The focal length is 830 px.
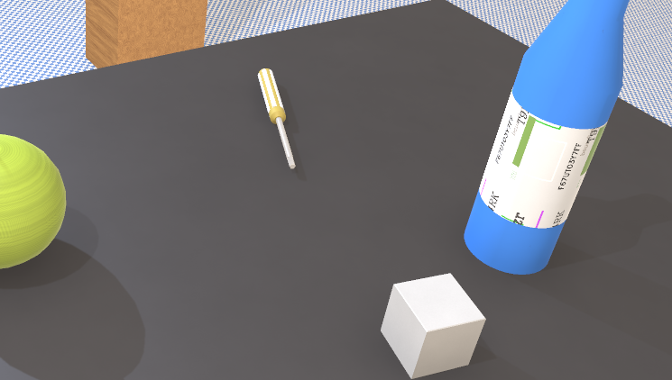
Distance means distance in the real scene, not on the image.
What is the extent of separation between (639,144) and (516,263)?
248 mm

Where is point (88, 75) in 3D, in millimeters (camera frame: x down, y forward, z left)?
(-93, 663, 200)

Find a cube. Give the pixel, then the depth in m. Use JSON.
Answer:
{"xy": [431, 325], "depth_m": 0.442}

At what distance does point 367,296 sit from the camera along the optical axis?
50.8 centimetres

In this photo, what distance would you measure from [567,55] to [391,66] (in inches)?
12.30

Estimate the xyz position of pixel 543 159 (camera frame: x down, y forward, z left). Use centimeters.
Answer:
(-1.8, 49.8, -12.5)

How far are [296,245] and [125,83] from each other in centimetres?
22.7

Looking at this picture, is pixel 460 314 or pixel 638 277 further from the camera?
pixel 638 277

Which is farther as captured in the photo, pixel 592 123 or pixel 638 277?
pixel 638 277

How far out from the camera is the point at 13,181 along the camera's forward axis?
0.436 m

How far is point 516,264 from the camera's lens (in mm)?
545

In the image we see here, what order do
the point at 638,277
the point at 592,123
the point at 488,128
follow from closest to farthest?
the point at 592,123, the point at 638,277, the point at 488,128

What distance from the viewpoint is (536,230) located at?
52.9 cm

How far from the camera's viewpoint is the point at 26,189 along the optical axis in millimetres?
440

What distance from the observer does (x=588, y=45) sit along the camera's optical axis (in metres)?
0.463

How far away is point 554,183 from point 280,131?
0.710 ft

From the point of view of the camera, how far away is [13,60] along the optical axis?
7.308 feet

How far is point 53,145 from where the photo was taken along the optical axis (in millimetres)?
578

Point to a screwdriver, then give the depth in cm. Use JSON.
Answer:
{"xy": [275, 108], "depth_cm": 64.6}
